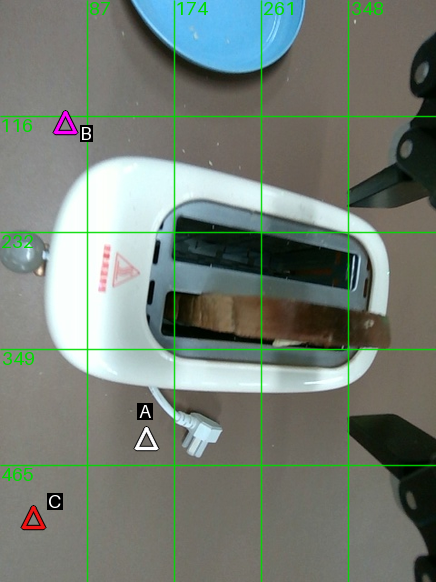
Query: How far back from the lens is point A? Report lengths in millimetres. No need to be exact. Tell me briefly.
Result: About 350mm from the camera.
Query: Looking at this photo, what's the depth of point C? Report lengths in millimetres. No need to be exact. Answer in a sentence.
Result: It's about 315mm away.
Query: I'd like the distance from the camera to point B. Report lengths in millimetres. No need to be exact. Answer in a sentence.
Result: Its depth is about 315mm.
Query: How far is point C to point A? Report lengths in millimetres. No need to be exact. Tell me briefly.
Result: roughly 116mm
